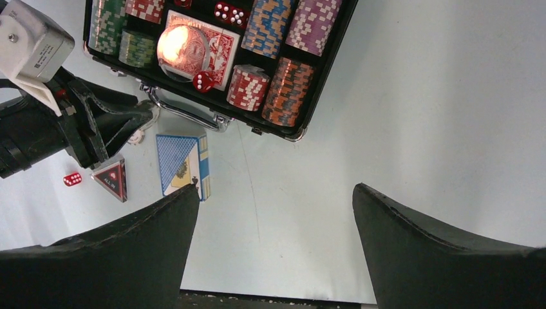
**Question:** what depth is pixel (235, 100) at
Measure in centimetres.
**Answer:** 29.9 cm.

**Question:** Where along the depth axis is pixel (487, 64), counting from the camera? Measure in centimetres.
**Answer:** 27.2 cm.

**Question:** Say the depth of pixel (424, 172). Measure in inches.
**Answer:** 12.4 in.

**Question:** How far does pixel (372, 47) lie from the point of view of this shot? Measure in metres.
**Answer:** 0.294 m.

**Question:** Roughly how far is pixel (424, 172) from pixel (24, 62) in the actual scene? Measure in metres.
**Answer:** 0.381 m.

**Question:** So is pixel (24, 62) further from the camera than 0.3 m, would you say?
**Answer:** No.

